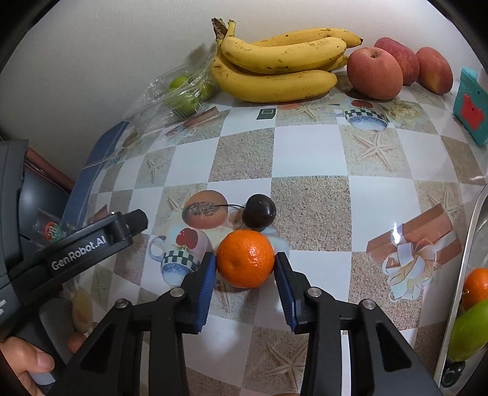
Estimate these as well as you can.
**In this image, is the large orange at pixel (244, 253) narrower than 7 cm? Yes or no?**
yes

